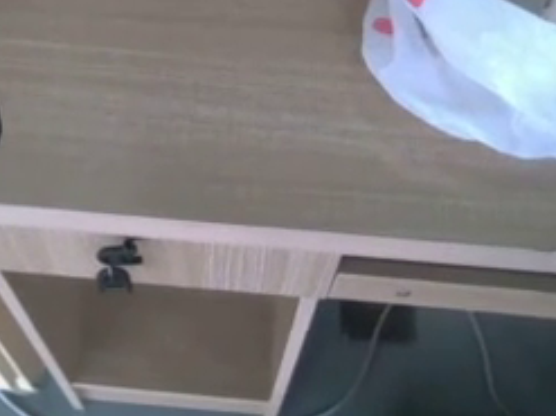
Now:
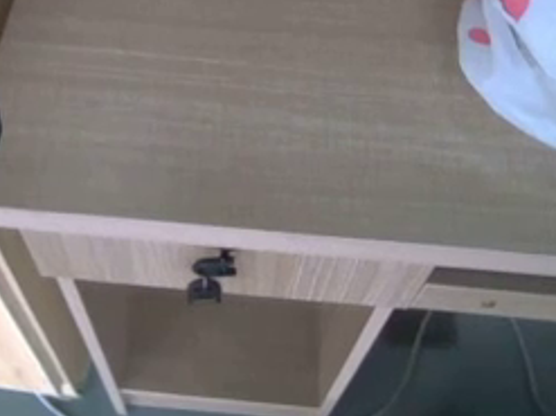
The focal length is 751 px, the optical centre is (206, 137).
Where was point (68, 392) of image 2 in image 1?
[23, 386]
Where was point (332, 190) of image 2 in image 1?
[232, 178]
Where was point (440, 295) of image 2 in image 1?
[353, 285]
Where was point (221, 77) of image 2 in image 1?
[130, 68]
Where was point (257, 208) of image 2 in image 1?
[156, 196]
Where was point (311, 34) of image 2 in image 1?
[224, 25]
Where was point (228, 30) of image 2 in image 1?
[141, 21]
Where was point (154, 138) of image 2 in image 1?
[58, 127]
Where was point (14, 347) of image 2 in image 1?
out of view
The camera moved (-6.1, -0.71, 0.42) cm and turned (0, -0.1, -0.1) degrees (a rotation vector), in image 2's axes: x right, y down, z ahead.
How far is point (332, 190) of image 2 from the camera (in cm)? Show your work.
In image 1: (232, 178)
Lens distortion: small
Without the rotation = (232, 178) rotated by (0, 0.1, 0.1) degrees = (233, 178)
Parallax in x = 233 - 332 = -99 px
Pixels from centre = 233 - 206 = 27 px
Depth = (focal length * move right - pixels from centre * move ahead) / parallax = (751 * (-6.1) - 27 * 0.42) / (-99) = (-4581.1 - 11.34) / (-99) = -4592.44 / (-99) = 46.4 cm
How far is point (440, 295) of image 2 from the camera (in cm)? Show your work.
In image 1: (353, 285)
Lens distortion: small
Without the rotation = (353, 285) rotated by (0, 0.1, 0.1) degrees = (354, 285)
Parallax in x = 354 - 440 = -86 px
Pixels from centre = 354 - 206 = 148 px
Depth = (focal length * move right - pixels from centre * move ahead) / parallax = (751 * (-6.1) - 148 * 0.42) / (-86) = (-4581.1 - 62.16) / (-86) = -4643.26 / (-86) = 54.0 cm
